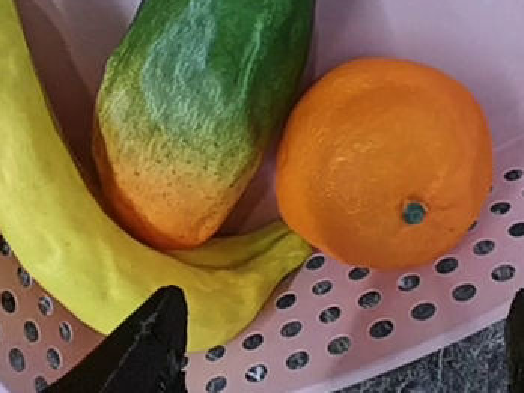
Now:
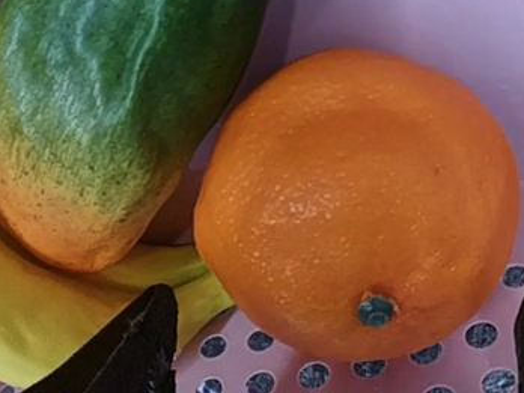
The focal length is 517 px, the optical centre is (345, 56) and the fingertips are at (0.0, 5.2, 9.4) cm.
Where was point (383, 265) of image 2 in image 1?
[414, 178]
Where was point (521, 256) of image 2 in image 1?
[501, 195]
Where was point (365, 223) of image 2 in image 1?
[400, 150]
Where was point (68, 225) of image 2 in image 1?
[190, 196]
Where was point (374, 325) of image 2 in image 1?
[414, 222]
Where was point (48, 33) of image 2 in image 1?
[182, 57]
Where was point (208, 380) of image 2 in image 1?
[288, 323]
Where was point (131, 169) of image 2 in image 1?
[242, 143]
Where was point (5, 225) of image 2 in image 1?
[129, 213]
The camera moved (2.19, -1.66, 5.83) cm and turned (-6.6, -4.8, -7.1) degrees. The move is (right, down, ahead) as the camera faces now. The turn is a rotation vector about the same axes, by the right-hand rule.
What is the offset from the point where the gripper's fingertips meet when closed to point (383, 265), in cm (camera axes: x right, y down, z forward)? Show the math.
Same point in image 1: (414, 178)
Lens distortion: significant, but it mostly cancels in the depth
Without the rotation = (414, 178) rotated by (6.6, 4.8, 7.1) degrees = (445, 128)
Parallax in y = 128 - 265 = -137 px
Pixels from centre = 128 - 56 = 72 px
Depth = (focal length * move down - pixels from centre * move ahead) / parallax = (517 * (-1.66) - 72 * 5.83) / (-137) = (-858.22 - 419.76) / (-137) = -1277.98 / (-137) = 9.3 cm
Right of the camera: about 0.7 cm
Down from the camera: about 4.0 cm
From the fingertips = (right, down, depth) - fingertips = (0.7, 4.0, 9.3) - (0.0, 5.2, 9.4) = (0.7, -1.2, -0.1) cm
Would closing now pinch that exact spot? maybe
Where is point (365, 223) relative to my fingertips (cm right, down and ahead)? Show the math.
Same point in image 1: (400, 150)
Lens distortion: small
Without the rotation = (400, 150) rotated by (6.6, 4.8, 7.1) degrees = (435, 99)
Parallax in y = 99 - 223 = -124 px
Pixels from centre = 99 - 56 = 43 px
Depth = (focal length * move down - pixels from centre * move ahead) / parallax = (517 * (-1.66) - 43 * 5.83) / (-124) = (-858.22 - 250.69) / (-124) = -1108.91 / (-124) = 8.9 cm
Right of the camera = (x - centre x) * depth / focal length = (365 - 345) * 8.9 / 517 = 0.3 cm
Down from the camera = (y - centre y) * depth / focal length = (223 - 56) * 8.9 / 517 = 2.9 cm
From the fingertips = (right, down, depth) - fingertips = (0.3, 2.9, 8.9) - (0.0, 5.2, 9.4) = (0.3, -2.3, -0.5) cm
Would closing now pinch that exact spot? no
